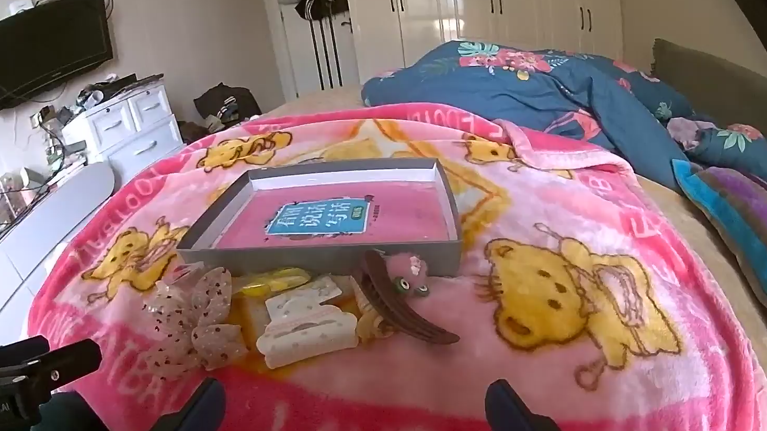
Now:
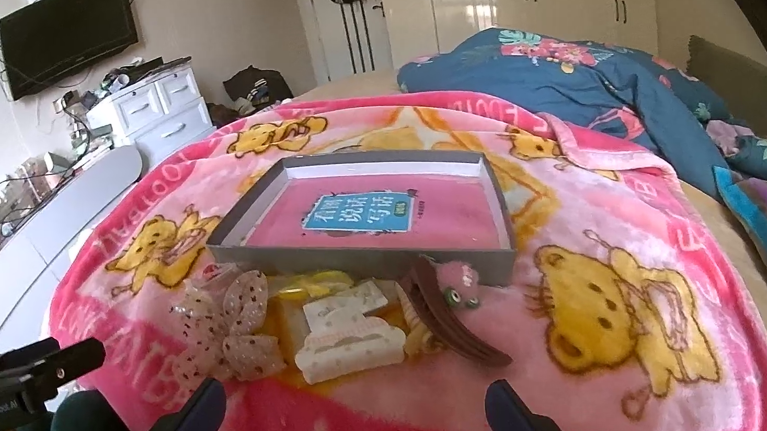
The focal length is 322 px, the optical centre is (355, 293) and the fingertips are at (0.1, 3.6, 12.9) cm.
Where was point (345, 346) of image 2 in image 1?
[301, 331]
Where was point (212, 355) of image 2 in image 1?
[181, 346]
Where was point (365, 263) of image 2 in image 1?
[321, 259]
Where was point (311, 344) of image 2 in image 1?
[271, 331]
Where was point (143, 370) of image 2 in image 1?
[118, 366]
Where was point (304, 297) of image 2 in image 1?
[266, 292]
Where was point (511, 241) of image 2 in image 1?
[458, 234]
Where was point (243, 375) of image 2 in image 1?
[210, 363]
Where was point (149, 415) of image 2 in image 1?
[124, 408]
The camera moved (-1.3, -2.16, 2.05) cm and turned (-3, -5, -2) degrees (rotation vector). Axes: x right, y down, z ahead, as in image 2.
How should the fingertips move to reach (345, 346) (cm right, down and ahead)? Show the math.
Match in image 1: (301, 331)
Lens distortion: small
With the camera's turn undone = (301, 331) rotated by (3, 5, 2) degrees = (329, 312)
Parallax in y = 312 − 346 = -34 px
Pixels from centre = 312 − 293 = 19 px
Depth = (focal length × move down − pixels from centre × move ahead) ÷ parallax = (322 × (-2.16) − 19 × 2.05) ÷ (-34) = (-695.52 − 38.95) ÷ (-34) = -734.47 ÷ (-34) = 21.6 cm
Right of the camera = (x − centre x) × depth ÷ focal length = (345 − 355) × 21.6 ÷ 322 = -0.7 cm
Down from the camera = (y − centre y) × depth ÷ focal length = (346 − 293) × 21.6 ÷ 322 = 3.6 cm
Offset = (right, down, depth) − fingertips = (-0.7, 3.6, 21.6) − (0.1, 3.6, 12.9) = (-0.8, 0.0, 8.7) cm
Between the fingers? no
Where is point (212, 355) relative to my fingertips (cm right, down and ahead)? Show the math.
Match in image 1: (181, 346)
Lens distortion: significant, but it mostly cancels in the depth
With the camera's turn undone = (181, 346) rotated by (3, 5, 2) degrees = (215, 322)
Parallax in y = 322 − 355 = -33 px
Pixels from centre = 322 − 293 = 29 px
Depth = (focal length × move down − pixels from centre × move ahead) ÷ parallax = (322 × (-2.16) − 29 × 2.05) ÷ (-33) = (-695.52 − 59.45) ÷ (-33) = -754.97 ÷ (-33) = 22.9 cm
Right of the camera ≈ -11.2 cm
Down from the camera ≈ 4.8 cm
Offset = (right, down, depth) − fingertips = (-11.2, 4.8, 22.9) − (0.1, 3.6, 12.9) = (-11.3, 1.2, 10.0) cm
Between the fingers? no
